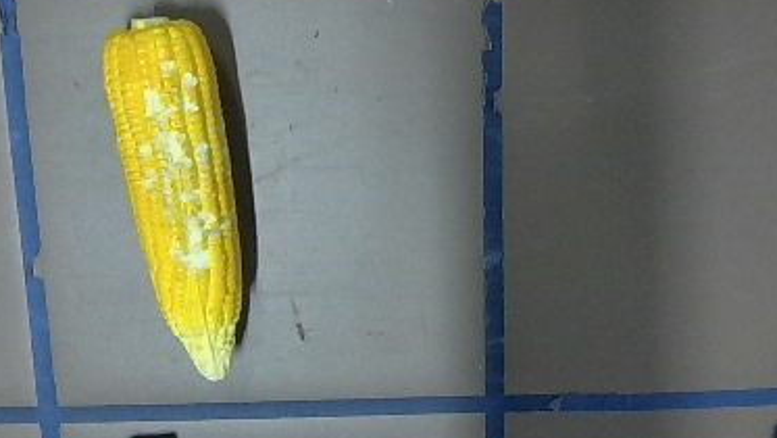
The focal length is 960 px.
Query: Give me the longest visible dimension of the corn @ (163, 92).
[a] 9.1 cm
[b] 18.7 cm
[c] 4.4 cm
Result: b
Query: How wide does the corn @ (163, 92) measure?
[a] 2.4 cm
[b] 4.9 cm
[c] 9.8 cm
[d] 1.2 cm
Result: b
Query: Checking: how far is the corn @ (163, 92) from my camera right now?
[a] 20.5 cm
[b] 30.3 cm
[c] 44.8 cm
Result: c
